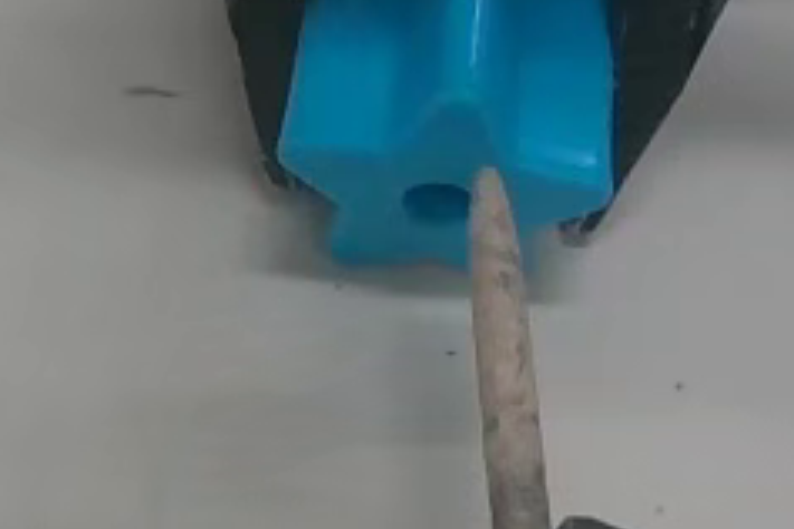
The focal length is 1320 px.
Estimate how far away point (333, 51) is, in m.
0.136
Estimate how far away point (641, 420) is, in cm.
14.1
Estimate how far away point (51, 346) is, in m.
0.138
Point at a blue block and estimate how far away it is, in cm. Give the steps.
Location: (453, 58)
Endpoints: (296, 65), (611, 65)
Apparent size = 611 − 296 = 315 px
True size ≈ 3.3 cm
Depth = focal length × true size ÷ apparent size = 1320 × 3.3 ÷ 315 = 13.8 cm
